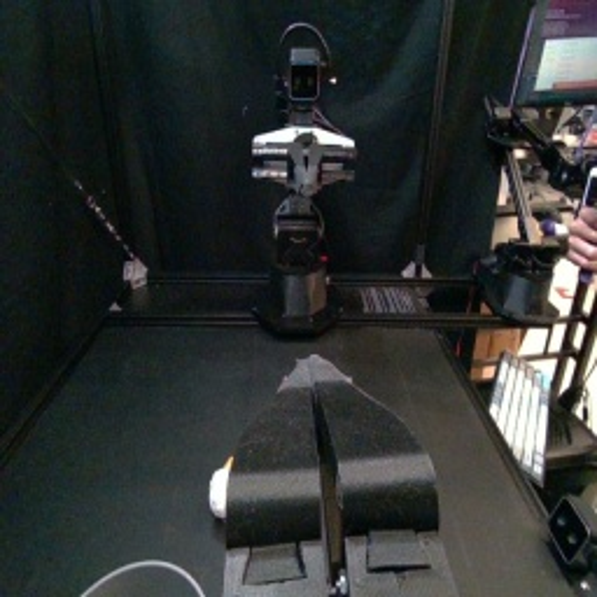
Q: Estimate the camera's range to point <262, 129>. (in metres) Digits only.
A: 1.017
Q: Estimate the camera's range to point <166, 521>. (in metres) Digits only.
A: 0.513
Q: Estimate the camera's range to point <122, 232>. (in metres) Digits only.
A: 1.059
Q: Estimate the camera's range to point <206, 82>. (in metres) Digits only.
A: 0.983
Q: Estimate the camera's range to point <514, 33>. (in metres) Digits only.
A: 0.951
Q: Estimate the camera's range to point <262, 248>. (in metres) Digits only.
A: 1.123
